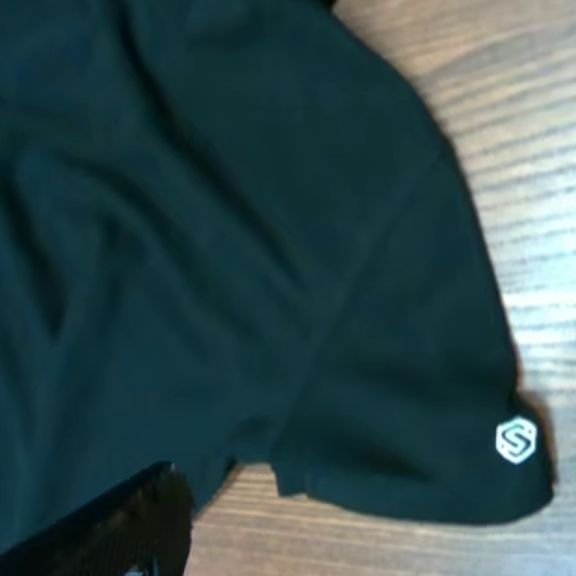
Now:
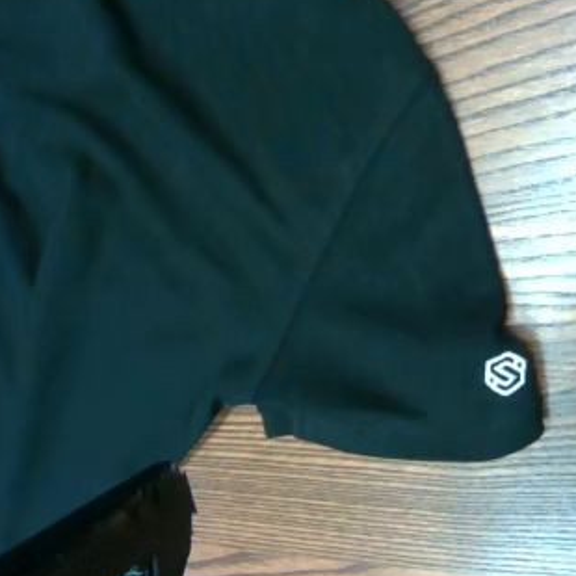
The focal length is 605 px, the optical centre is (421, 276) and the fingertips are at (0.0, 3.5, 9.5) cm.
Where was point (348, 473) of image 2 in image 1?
[359, 535]
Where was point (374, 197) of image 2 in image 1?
[390, 264]
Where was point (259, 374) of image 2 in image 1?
[274, 433]
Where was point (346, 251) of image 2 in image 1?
[361, 315]
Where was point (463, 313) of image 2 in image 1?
[474, 378]
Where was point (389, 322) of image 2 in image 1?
[402, 385]
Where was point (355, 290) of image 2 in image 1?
[370, 353]
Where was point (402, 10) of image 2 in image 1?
[419, 88]
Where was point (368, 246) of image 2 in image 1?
[383, 310]
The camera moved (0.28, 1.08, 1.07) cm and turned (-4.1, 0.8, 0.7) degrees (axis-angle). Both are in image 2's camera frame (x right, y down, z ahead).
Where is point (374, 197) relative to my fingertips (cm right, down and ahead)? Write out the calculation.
Match in image 1: (390, 264)
Lens distortion: small
Without the rotation = (390, 264) rotated by (4.1, -0.8, -0.7) degrees = (381, 221)
Shift in y = 221 - 197 = 24 px
Pixels from centre = 221 - 276 = -55 px
Depth = (focal length * move down - pixels from centre * move ahead) / shift = (605 * 1.08 - (-55) * 1.07) / 24 = (653.4 - (-58.85)) / 24 = 712.25 / 24 = 29.7 cm
Right of the camera = (x - centre x) * depth / focal length = (374 - 421) * 29.7 / 605 = -2.3 cm
Down from the camera = (y - centre y) * depth / focal length = (197 - 276) * 29.7 / 605 = -3.9 cm
From the fingertips = (right, down, depth) - fingertips = (-2.3, -3.9, 29.7) - (0.0, 3.5, 9.5) = (-2.3, -7.4, 20.2) cm
Would closing now pinch that exact spot? no
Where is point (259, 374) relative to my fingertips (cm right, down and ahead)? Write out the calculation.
Match in image 1: (274, 433)
Lens distortion: small
Without the rotation = (274, 433) rotated by (4.1, -0.8, -0.7) degrees = (269, 390)
Shift in y = 390 - 374 = 16 px
Pixels from centre = 390 - 276 = 114 px
Depth = (focal length * move down - pixels from centre * move ahead) / shift = (605 * 1.08 - 114 * 1.07) / 16 = (653.4 - 121.98) / 16 = 531.42 / 16 = 33.2 cm
Right of the camera = (x - centre x) * depth / focal length = (259 - 421) * 33.2 / 605 = -8.9 cm
Down from the camera = (y - centre y) * depth / focal length = (374 - 276) * 33.2 / 605 = 5.4 cm
From the fingertips = (right, down, depth) - fingertips = (-8.9, 5.4, 33.2) - (0.0, 3.5, 9.5) = (-8.9, 1.9, 23.7) cm
Would closing now pinch that exact spot? no
